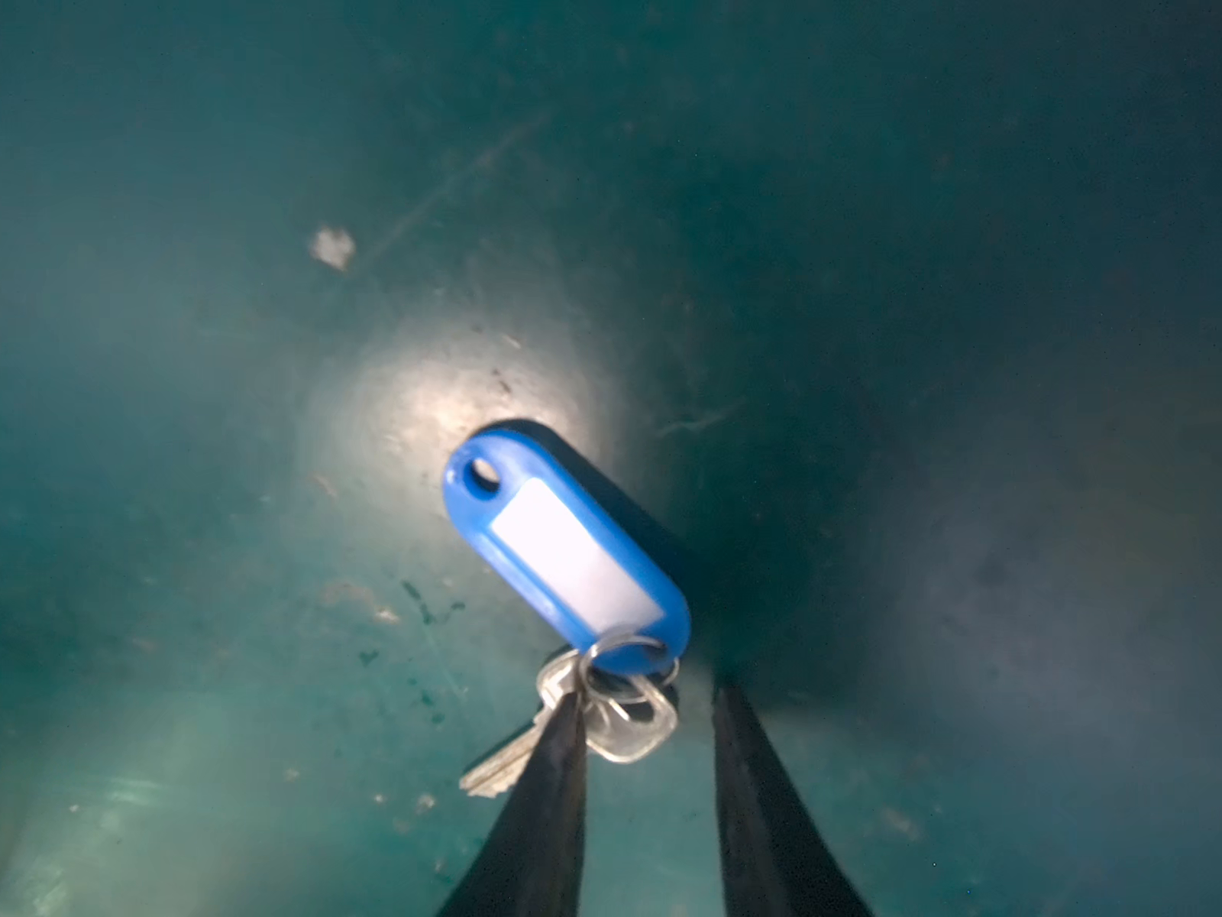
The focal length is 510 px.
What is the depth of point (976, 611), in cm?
8.2
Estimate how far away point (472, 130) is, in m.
0.067
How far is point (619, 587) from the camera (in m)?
0.084
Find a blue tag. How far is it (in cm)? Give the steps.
Position in the image: (522, 510)
Edge pixels: (458, 448), (671, 661)
Size in the image = sqrt((671 - 458)^2 + (661 - 448)^2) = 301 px
True size: about 4.9 cm
Depth = focal length * true size / size in the image = 510 * 4.9 / 301 = 8.3 cm
